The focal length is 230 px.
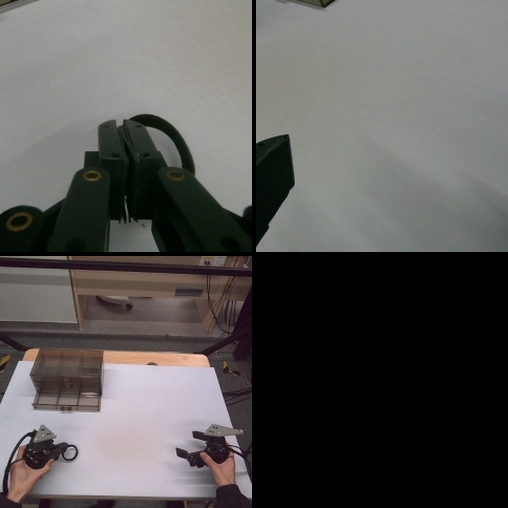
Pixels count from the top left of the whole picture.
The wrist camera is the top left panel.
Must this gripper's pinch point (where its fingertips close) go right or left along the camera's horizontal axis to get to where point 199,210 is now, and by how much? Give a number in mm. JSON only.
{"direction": "right", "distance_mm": 24}

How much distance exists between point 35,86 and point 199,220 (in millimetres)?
121

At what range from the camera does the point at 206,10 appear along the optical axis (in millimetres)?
203

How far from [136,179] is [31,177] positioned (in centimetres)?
6.4

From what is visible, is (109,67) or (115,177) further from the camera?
(109,67)

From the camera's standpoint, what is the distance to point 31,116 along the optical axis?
0.129 m

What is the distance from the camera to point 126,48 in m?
0.167

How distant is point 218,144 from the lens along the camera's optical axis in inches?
5.76

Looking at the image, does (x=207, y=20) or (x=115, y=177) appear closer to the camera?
(x=115, y=177)

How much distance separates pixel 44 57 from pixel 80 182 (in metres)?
0.112

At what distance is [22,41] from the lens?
0.500 feet

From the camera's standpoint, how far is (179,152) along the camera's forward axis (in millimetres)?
128

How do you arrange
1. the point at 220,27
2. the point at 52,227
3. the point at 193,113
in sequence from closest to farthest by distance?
the point at 52,227, the point at 193,113, the point at 220,27

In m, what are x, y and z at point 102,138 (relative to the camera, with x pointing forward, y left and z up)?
(0.091, 0.010, -0.005)

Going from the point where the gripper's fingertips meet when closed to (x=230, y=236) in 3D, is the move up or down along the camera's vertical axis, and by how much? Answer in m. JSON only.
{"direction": "down", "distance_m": 0.016}

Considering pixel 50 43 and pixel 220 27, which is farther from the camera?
pixel 220 27

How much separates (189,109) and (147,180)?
0.281 feet

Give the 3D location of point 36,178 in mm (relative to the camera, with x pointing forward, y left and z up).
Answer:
(115, 47, -28)

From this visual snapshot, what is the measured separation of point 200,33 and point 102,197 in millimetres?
169

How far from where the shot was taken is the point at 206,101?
15.9 centimetres

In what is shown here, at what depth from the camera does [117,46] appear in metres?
0.166

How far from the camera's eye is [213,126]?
0.151 m

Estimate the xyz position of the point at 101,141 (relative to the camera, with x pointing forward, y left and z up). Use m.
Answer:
(0.090, 0.010, -0.006)

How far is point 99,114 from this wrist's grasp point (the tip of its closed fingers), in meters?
0.032

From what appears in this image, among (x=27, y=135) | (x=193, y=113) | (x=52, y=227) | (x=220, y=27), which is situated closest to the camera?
(x=52, y=227)

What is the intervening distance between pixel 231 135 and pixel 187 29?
3.63 inches

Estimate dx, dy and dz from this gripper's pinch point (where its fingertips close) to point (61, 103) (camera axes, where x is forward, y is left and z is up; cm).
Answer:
(2.4, 3.4, 2.2)
